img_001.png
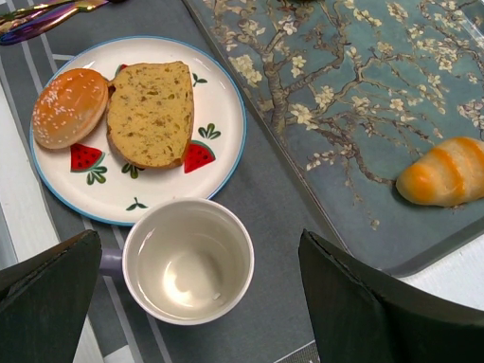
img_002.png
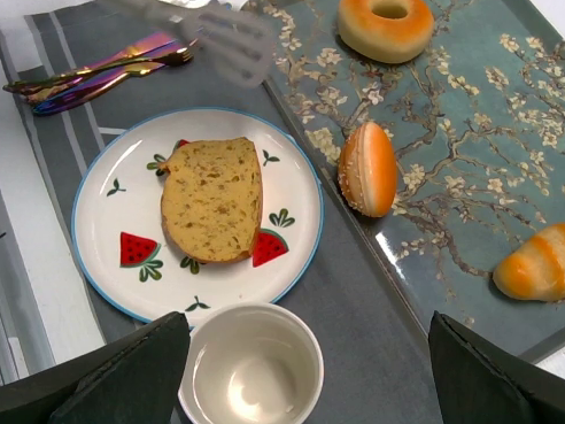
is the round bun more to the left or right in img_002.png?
right
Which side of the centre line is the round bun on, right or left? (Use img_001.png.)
left
